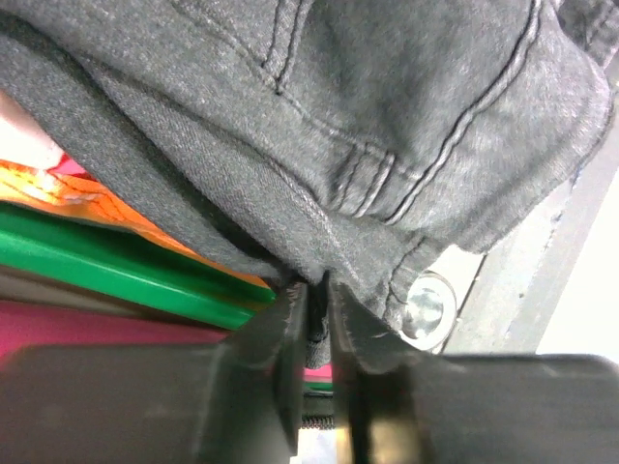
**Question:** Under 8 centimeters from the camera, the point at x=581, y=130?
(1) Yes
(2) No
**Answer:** 2

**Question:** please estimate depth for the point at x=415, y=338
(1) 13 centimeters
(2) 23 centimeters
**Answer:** 2

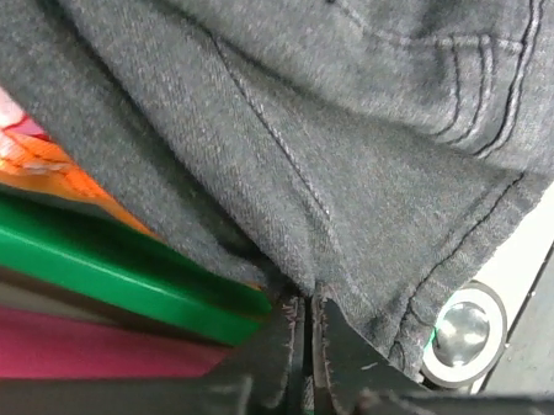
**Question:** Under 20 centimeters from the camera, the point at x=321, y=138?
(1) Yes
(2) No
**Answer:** 1

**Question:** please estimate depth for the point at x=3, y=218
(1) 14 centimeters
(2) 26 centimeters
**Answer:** 1

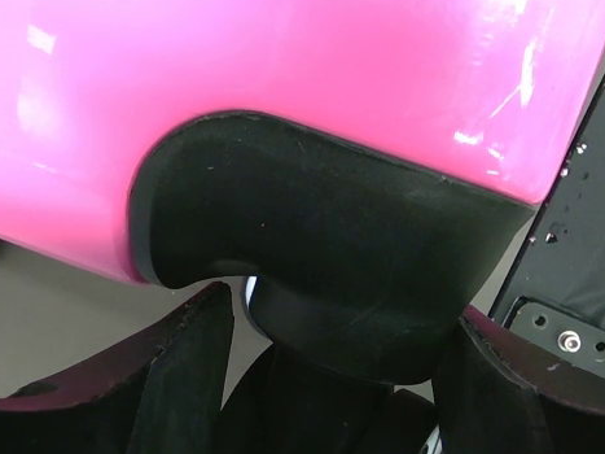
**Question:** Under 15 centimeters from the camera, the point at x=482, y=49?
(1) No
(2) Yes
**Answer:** 2

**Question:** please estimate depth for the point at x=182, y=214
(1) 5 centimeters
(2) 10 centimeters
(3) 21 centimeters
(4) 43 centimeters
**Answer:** 2

